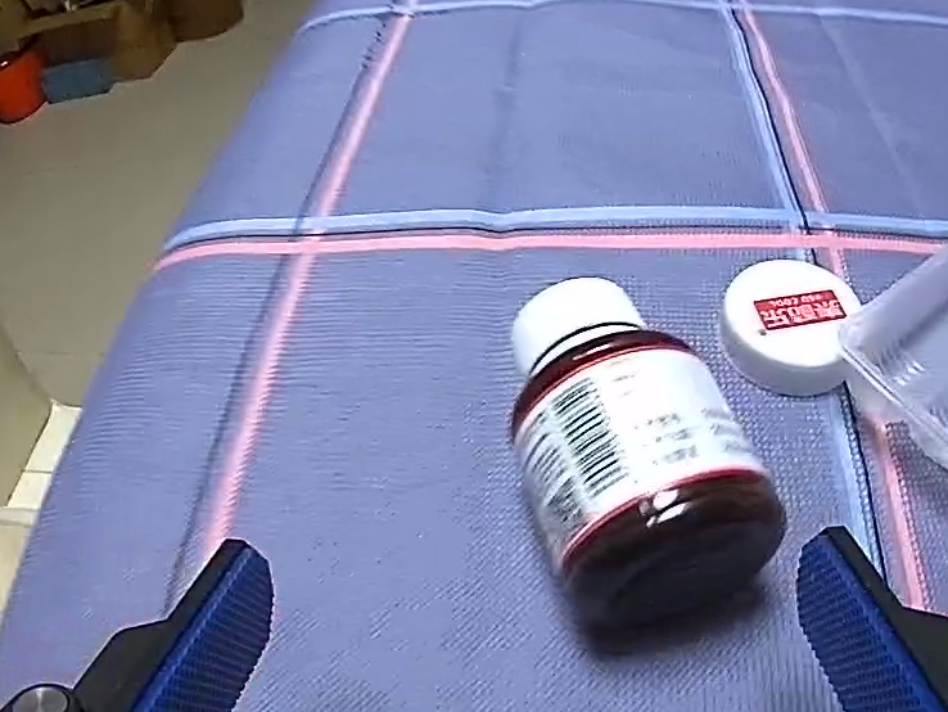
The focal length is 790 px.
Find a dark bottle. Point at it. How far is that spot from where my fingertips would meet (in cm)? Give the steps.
Where the fingertips would meet: pixel (534, 536), depth ≈ 13.1 cm
Dark bottle: pixel (639, 449), depth ≈ 13.3 cm
Forward = object depth - fingertip depth = 13.3 - 13.1 = 0.2 cm
Right of the fingertips ≈ 1.8 cm
Down from the fingertips ≈ -1.5 cm
Distance = sqrt(forward^2 + right^2 + down^2) = sqrt(0.2^2 + 1.8^2 + (-1.5)^2) = 2.4 cm
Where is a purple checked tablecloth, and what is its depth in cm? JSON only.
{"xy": [600, 76], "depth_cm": 29.8}
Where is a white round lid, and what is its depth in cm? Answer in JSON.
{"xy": [786, 327], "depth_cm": 19.2}
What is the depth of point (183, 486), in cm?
18.0
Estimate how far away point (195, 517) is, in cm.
17.4
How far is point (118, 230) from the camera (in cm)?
147.1
